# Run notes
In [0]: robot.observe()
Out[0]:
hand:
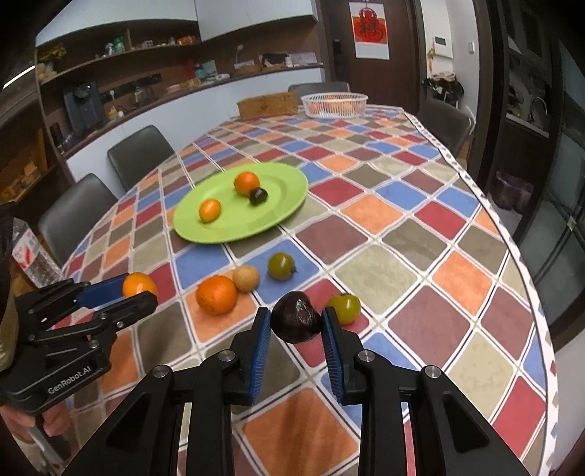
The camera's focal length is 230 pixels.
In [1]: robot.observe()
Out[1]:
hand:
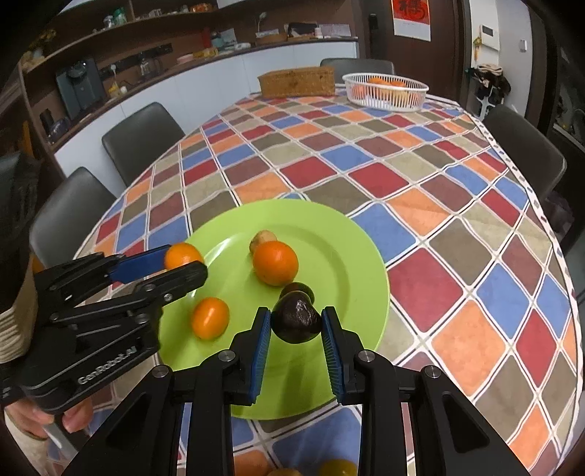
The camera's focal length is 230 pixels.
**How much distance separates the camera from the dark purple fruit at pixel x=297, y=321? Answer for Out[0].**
10.9 cm

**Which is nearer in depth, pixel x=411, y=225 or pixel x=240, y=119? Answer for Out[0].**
Pixel x=411, y=225

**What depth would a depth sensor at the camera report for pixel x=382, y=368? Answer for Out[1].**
6.7 cm

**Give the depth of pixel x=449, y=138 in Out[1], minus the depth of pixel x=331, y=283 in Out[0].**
14.5 cm

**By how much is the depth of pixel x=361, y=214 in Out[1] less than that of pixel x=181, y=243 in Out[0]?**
5.1 cm

